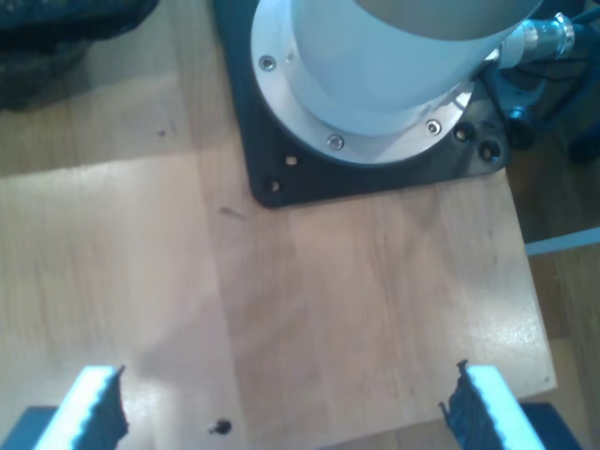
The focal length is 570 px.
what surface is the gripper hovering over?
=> a light wooden tabletop
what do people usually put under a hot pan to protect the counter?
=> a trivet
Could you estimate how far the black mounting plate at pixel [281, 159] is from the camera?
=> ~303 millimetres
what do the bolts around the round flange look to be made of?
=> They look like metal, probably steel.
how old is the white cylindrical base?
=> Can't tell its age from a photo.
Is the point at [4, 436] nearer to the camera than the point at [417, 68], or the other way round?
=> the point at [417, 68]
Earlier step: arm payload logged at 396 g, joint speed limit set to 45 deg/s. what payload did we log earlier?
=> The logged payload was 396 g.
